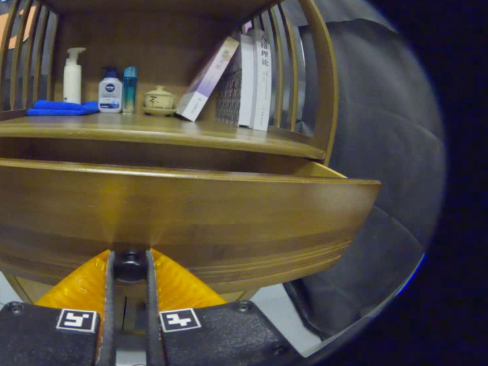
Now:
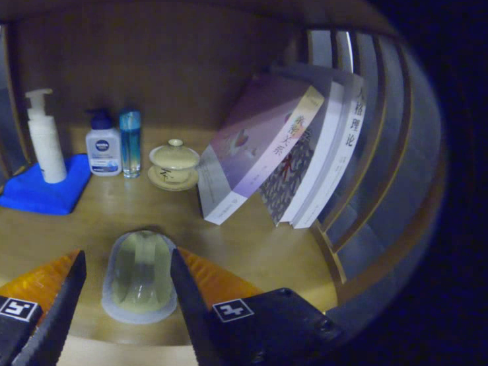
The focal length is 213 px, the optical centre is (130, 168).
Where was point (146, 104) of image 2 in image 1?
[140, 66]
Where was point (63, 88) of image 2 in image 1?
[88, 55]
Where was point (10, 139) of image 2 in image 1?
[43, 84]
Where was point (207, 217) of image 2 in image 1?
[183, 114]
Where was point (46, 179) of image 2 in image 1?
[67, 101]
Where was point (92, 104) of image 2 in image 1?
[105, 65]
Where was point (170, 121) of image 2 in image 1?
[156, 80]
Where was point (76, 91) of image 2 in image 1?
[96, 59]
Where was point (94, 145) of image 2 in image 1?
[104, 87]
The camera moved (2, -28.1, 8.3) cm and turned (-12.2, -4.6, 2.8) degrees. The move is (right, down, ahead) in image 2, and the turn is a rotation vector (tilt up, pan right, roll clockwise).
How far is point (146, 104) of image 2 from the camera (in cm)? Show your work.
Same point in image 1: (140, 66)
Lens distortion: too large to triangulate
Depth by eye ~ 33.8 cm
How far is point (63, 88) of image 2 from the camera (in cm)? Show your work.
Same point in image 1: (88, 55)
Lens distortion: too large to triangulate
Depth by eye ~ 33.9 cm
